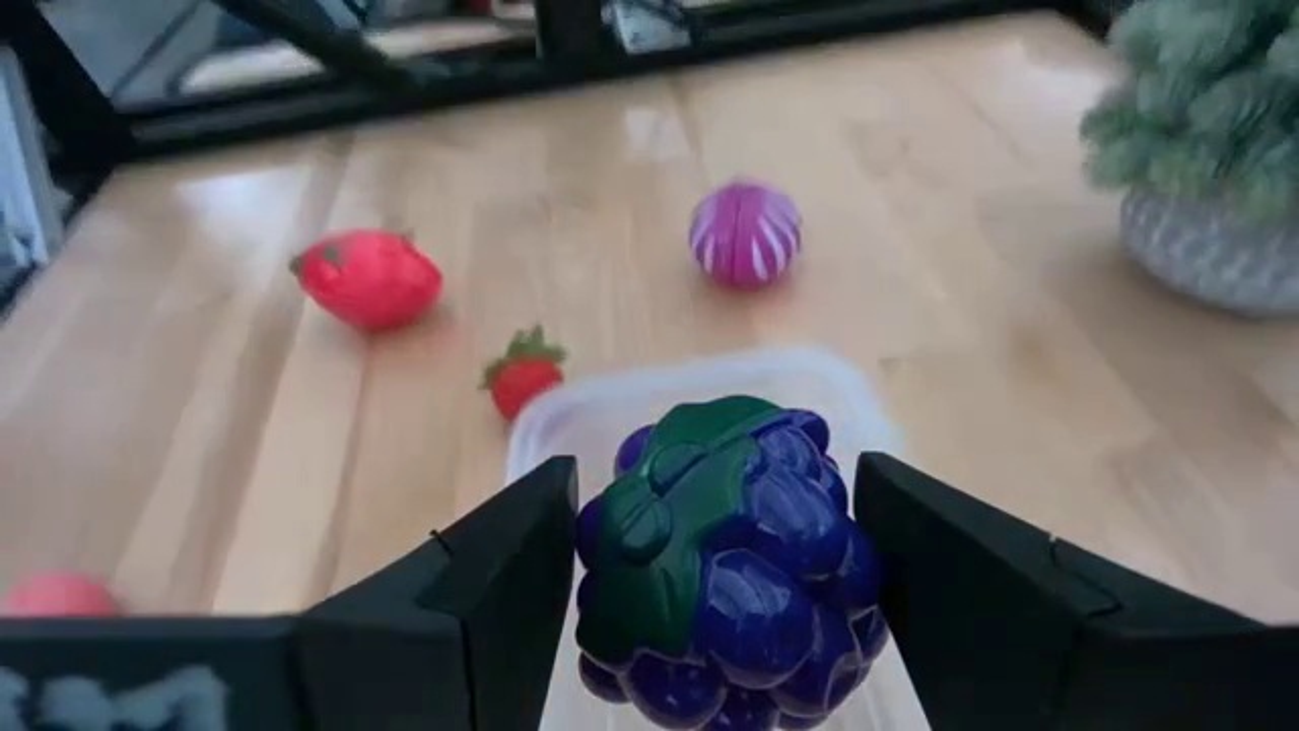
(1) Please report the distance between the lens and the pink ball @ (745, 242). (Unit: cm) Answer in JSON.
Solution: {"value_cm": 30.6}
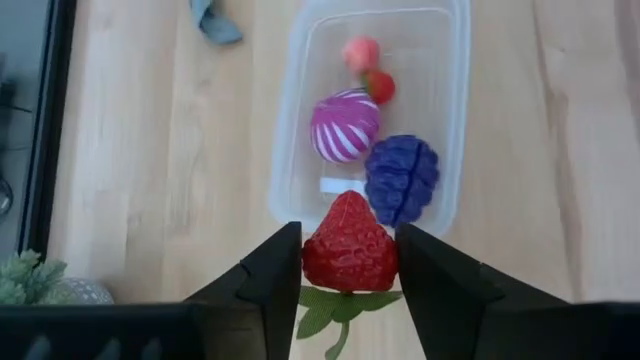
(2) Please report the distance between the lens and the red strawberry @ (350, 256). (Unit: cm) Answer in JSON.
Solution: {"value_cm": 9.6}
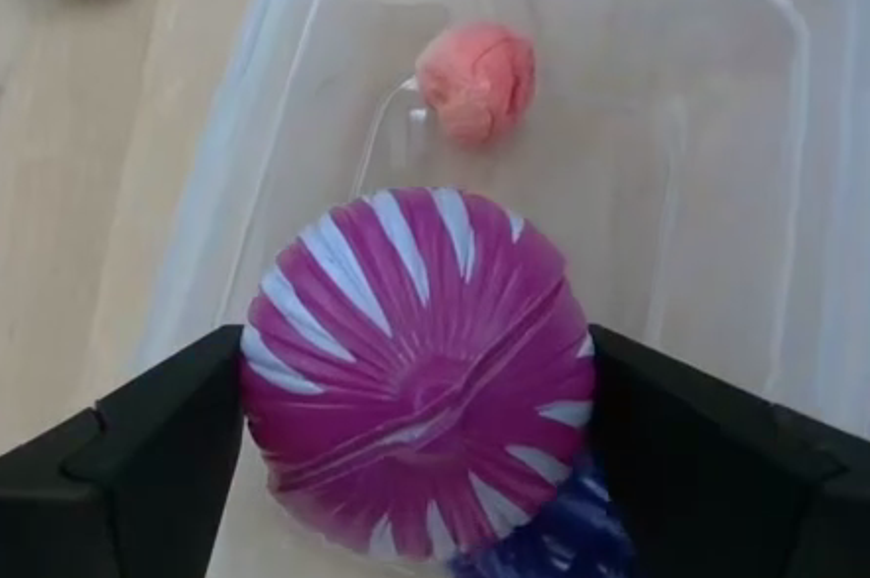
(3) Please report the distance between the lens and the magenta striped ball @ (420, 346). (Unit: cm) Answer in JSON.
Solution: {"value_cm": 8.1}
